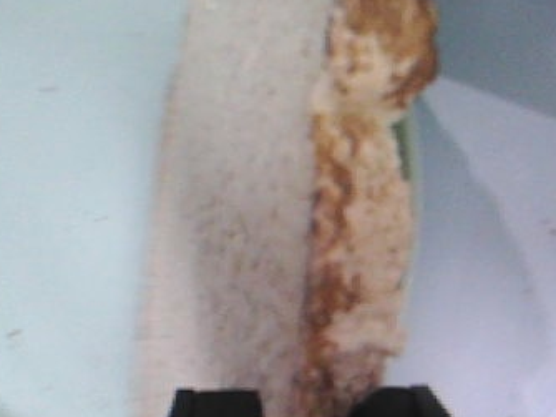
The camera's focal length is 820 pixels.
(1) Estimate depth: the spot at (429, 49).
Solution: It's about 107 mm away.
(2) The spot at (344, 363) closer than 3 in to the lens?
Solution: No
